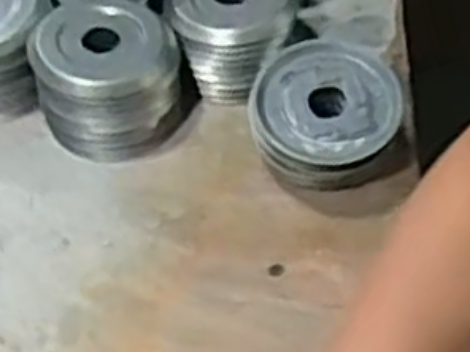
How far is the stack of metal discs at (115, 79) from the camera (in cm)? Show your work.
Endpoints: (105, 0), (105, 162)
Actual size ≈ 10.3 cm
Size in the image = 162 - 0 = 162 px
Focal length ≈ 1050 px
Depth = focal length · actual size / size in the image = 1050 · 10.3 / 162 = 66.8 cm
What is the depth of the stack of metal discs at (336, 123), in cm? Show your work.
Endpoints: (247, 114), (405, 114)
Actual size ≈ 9.4 cm
Size in the image = 405 - 247 = 158 px
Depth = focal length · actual size / size in the image = 1050 · 9.4 / 158 = 62.5 cm
